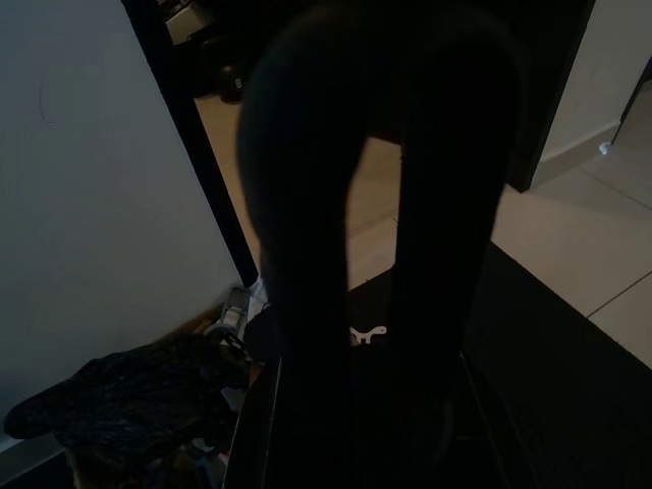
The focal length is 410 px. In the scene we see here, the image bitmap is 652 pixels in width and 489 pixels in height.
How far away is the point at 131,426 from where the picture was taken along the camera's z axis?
22.22 inches

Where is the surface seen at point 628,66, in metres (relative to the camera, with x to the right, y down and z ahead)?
(0.693, -0.398, 0.945)

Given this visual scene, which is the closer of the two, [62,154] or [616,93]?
[62,154]

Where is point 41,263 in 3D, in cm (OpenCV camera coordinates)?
(-36.4, 3.0, 52.7)

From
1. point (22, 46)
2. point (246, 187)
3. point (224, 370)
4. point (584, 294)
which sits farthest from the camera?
point (584, 294)

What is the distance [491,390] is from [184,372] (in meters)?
0.617

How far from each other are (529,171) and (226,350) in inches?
32.35

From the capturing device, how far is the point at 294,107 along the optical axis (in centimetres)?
4.8

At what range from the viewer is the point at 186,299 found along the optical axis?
0.693 metres

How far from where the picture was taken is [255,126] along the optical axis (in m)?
0.051

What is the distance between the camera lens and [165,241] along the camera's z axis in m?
0.609

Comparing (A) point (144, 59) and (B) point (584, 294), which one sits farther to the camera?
(B) point (584, 294)

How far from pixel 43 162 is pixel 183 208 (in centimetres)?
17.7

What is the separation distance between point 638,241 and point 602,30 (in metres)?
0.448

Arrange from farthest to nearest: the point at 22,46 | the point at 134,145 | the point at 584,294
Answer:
the point at 584,294
the point at 134,145
the point at 22,46

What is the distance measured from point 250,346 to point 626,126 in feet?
3.961

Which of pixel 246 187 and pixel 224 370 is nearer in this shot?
pixel 246 187

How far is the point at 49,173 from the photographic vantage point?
0.476 meters

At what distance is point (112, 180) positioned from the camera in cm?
51.8

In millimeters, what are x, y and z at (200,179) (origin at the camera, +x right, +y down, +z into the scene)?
(-177, -85, 582)

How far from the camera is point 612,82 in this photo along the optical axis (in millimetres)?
952

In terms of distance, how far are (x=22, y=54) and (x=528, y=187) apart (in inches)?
40.84

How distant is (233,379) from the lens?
0.635 meters
